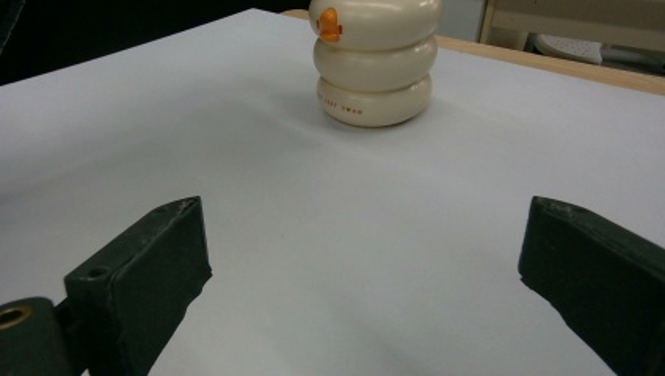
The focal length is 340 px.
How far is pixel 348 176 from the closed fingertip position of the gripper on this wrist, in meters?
0.14

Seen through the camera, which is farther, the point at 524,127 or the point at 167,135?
the point at 167,135

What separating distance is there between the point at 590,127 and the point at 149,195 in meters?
0.34

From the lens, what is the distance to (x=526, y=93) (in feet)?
1.05

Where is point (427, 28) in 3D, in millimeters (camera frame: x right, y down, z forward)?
(70, -116, 249)

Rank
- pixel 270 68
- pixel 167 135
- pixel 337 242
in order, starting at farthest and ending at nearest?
pixel 270 68
pixel 167 135
pixel 337 242

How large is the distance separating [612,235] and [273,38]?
494 millimetres

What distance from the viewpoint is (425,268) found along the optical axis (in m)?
0.18

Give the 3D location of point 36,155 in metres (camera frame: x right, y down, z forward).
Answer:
(-0.257, -0.028, 0.295)

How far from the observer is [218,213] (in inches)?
8.93

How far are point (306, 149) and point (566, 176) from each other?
18.7cm

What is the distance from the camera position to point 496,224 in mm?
203

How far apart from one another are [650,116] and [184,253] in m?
0.36

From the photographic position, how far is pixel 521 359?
14.6 centimetres

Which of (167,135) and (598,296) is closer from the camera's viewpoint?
(598,296)

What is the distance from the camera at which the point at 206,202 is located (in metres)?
0.24

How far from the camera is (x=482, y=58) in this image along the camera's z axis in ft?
1.27

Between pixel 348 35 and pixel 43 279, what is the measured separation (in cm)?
24.4

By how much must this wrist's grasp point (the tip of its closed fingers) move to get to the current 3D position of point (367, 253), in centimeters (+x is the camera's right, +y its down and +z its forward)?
(1.2, 3.1, 8.3)

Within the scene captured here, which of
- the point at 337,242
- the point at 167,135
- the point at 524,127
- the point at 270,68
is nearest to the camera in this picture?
the point at 337,242

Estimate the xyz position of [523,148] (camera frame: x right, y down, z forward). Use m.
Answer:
(0.145, -0.030, 0.258)

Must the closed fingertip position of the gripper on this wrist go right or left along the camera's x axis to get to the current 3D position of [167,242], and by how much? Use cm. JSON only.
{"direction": "left", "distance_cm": 4.4}

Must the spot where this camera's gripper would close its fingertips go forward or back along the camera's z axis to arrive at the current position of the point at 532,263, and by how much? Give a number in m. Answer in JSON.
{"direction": "back", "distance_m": 0.025}

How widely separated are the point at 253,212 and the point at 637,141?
28.6 centimetres

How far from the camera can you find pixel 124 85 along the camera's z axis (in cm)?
39.8

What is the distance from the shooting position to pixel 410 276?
0.596 feet
